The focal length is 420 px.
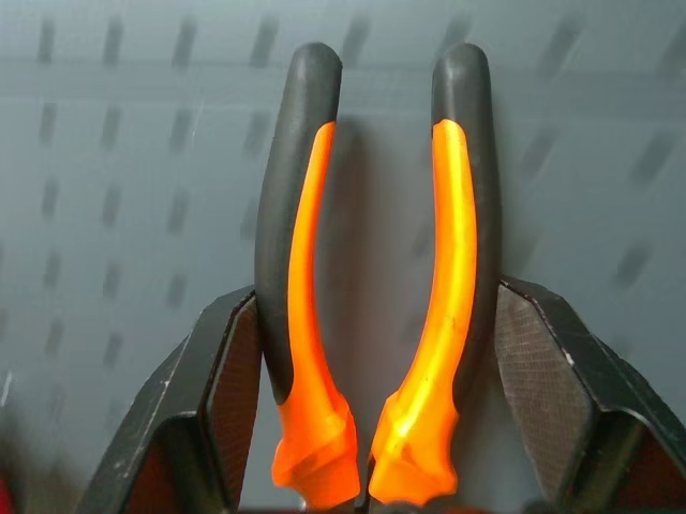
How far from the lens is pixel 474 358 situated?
0.086 meters

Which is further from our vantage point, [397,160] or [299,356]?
[397,160]

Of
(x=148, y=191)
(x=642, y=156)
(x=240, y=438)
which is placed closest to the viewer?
(x=240, y=438)

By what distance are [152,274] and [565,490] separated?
0.110 m

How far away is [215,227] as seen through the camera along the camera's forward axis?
0.117 metres

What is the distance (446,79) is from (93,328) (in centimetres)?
12.1

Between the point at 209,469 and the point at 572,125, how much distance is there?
0.350 feet

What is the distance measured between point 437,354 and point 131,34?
0.120 meters

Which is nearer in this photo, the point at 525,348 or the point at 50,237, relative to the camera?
the point at 525,348

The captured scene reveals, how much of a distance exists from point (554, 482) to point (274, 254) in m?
0.063

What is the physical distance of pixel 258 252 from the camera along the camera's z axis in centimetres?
8.6

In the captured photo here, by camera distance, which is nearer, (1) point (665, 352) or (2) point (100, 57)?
(1) point (665, 352)

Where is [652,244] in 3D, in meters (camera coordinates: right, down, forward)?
(0.075, -0.003, 0.100)

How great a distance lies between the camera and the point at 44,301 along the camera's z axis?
5.14 inches

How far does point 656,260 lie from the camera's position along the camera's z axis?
10.0 centimetres

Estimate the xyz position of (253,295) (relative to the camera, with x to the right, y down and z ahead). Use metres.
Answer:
(-0.018, 0.008, 0.087)

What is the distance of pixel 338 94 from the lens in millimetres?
90

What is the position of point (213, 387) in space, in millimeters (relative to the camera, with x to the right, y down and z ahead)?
(-19, 20, 64)

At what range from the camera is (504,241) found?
105mm

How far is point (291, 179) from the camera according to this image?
0.276 feet

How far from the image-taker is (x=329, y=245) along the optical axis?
112mm

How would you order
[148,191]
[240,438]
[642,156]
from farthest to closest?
1. [148,191]
2. [642,156]
3. [240,438]
